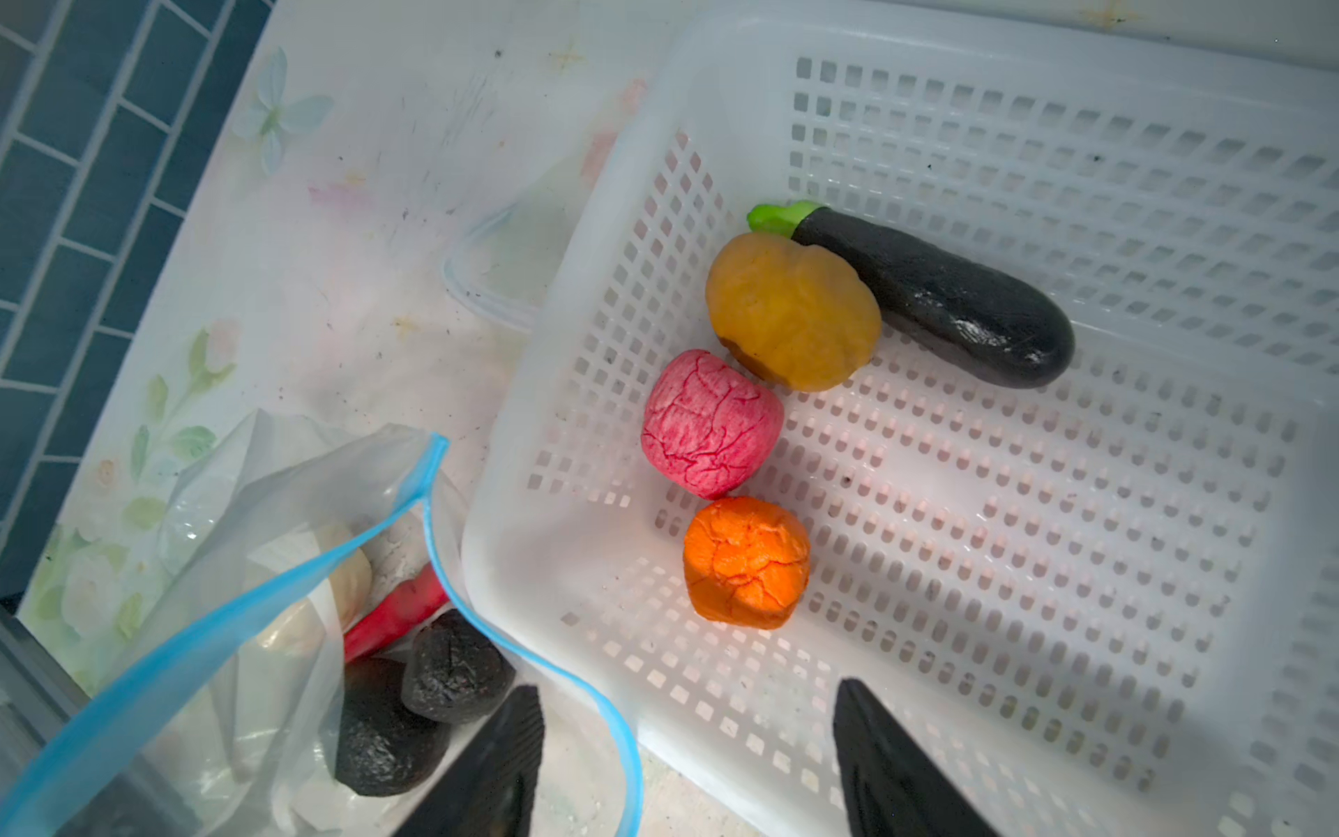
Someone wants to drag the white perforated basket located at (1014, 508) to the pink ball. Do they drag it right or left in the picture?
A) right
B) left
B) left
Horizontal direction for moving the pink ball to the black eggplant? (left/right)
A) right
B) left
A) right
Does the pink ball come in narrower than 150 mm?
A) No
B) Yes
B) Yes
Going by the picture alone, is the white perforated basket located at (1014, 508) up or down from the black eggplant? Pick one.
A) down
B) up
A) down
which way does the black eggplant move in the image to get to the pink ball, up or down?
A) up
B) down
B) down
